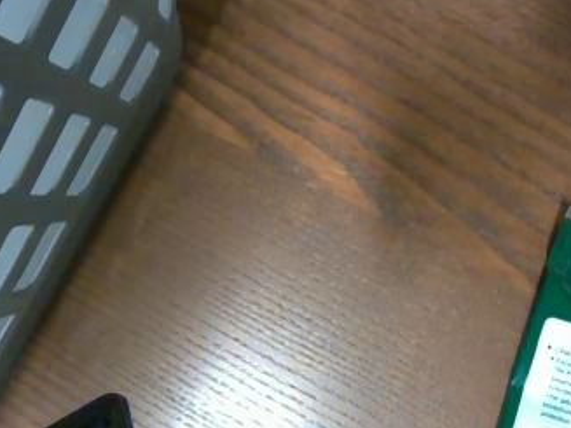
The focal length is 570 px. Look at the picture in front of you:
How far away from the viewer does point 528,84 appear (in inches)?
8.79

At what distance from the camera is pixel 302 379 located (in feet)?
0.767

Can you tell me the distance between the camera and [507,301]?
0.722ft

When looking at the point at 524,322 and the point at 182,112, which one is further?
the point at 182,112

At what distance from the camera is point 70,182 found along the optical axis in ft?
0.646

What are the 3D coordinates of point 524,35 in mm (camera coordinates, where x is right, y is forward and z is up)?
(99, 225, 74)

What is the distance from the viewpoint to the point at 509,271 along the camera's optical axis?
8.69 inches

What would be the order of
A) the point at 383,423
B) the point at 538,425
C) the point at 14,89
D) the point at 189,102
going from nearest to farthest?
the point at 14,89 → the point at 538,425 → the point at 383,423 → the point at 189,102

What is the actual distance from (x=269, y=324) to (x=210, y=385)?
0.117 feet

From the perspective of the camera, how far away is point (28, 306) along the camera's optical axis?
0.725ft

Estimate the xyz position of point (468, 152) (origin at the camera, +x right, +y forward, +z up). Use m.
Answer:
(0.075, 0.226, 0.025)

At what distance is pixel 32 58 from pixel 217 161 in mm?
106

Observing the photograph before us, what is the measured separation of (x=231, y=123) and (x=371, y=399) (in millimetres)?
129

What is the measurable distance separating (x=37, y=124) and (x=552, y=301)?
186 mm

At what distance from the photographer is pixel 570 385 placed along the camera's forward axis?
0.204 m

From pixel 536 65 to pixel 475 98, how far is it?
0.029 metres

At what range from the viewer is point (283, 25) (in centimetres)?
24.3

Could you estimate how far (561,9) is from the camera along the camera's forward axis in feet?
0.730

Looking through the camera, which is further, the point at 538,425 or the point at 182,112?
the point at 182,112

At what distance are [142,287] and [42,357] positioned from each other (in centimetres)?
5.3

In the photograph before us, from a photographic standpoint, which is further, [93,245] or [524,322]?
[93,245]

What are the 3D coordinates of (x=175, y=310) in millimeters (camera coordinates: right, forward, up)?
(-45, 245, -40)

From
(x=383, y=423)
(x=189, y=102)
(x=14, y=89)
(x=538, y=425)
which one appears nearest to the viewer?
(x=14, y=89)
